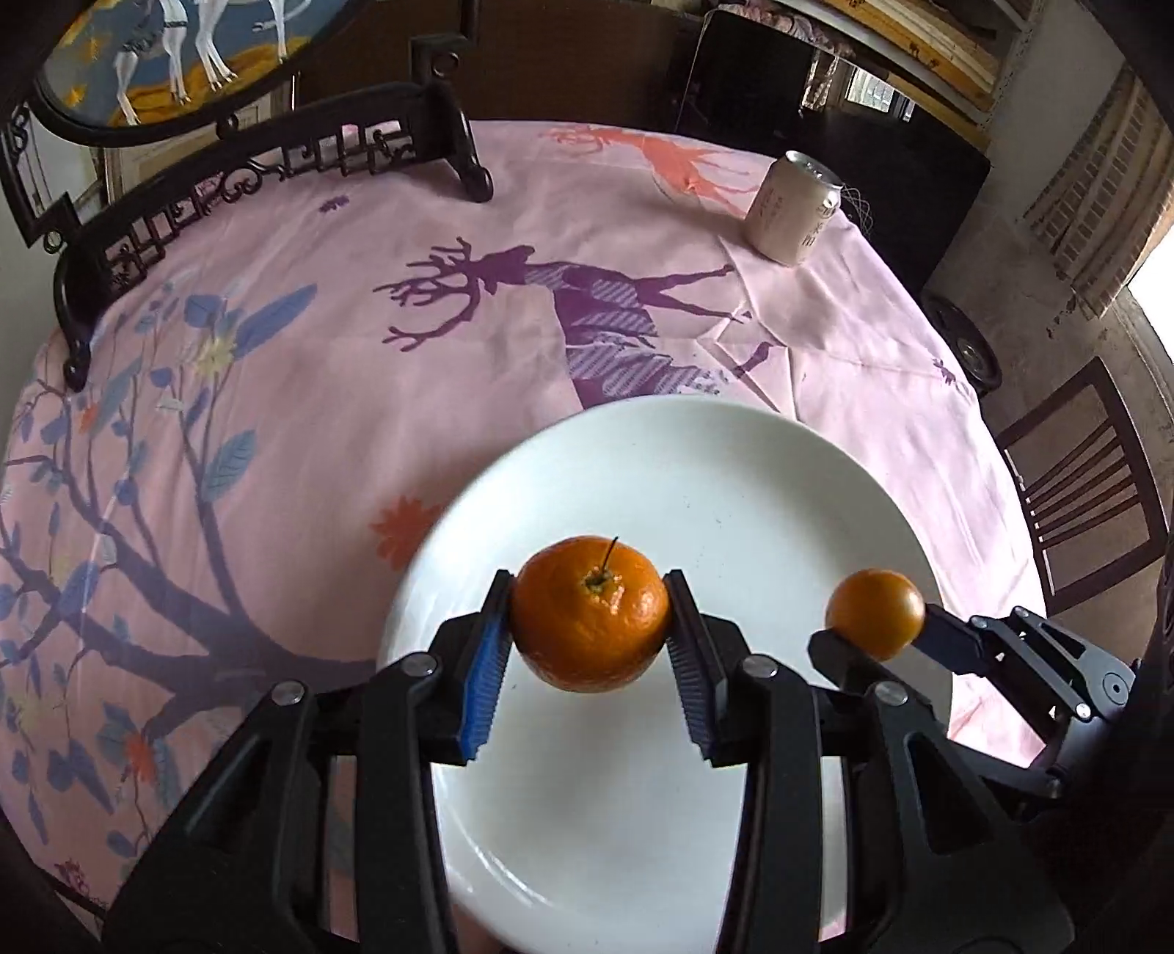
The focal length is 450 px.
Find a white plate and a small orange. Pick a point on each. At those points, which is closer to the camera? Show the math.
White plate: pixel (588, 833), depth ≈ 13.2 cm
Small orange: pixel (588, 601), depth ≈ 9.6 cm
Depths: 9.6 < 13.2
Answer: small orange
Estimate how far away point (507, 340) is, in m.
0.231
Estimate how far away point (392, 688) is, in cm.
6.9
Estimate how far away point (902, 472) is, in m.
0.244
